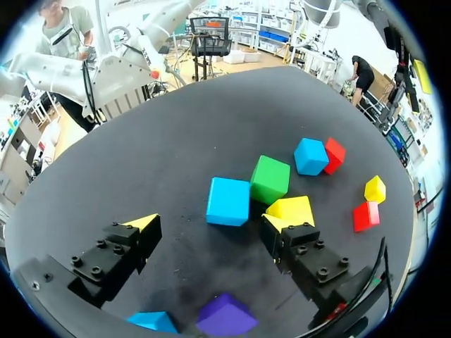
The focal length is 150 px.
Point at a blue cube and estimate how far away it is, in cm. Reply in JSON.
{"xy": [227, 201], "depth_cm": 10.6}
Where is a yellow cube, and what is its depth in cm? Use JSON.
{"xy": [290, 210], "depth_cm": 10.0}
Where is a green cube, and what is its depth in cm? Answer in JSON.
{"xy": [269, 179], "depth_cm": 11.5}
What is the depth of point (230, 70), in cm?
208.8
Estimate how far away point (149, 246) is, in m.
0.08
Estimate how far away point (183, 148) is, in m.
0.17
